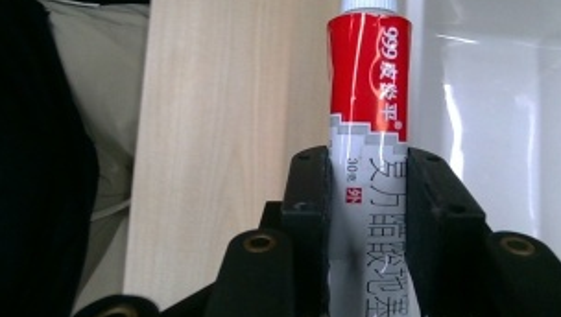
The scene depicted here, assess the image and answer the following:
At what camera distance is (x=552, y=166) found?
27.7 cm

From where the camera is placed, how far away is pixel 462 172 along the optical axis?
28.1 centimetres

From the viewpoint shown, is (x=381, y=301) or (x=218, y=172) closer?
(x=381, y=301)

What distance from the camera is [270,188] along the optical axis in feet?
0.938

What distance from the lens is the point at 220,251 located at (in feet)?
0.930

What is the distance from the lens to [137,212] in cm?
28.9

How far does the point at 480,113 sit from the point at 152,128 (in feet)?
0.785

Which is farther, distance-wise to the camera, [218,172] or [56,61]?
[56,61]

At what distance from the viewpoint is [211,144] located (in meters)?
0.291

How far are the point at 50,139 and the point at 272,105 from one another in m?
0.190

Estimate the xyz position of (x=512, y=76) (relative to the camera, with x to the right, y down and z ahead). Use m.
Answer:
(0.176, -0.062, 0.285)

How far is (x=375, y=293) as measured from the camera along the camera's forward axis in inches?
3.25

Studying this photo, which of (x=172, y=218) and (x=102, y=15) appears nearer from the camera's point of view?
(x=172, y=218)

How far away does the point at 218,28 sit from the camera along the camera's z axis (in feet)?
0.984

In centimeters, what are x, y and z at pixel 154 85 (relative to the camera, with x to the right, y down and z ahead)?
(-9.0, -5.2, 29.8)

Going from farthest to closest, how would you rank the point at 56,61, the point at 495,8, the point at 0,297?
the point at 56,61 → the point at 0,297 → the point at 495,8

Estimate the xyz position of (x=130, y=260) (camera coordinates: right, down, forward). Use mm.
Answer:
(-101, 69, 286)

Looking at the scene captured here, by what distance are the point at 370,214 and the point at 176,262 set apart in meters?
0.227

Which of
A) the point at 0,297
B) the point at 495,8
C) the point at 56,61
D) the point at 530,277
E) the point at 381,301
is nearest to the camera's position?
the point at 530,277

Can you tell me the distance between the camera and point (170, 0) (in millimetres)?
304

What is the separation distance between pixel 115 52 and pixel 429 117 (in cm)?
28.2

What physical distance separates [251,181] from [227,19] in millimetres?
122

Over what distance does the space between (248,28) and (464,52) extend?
6.43 inches
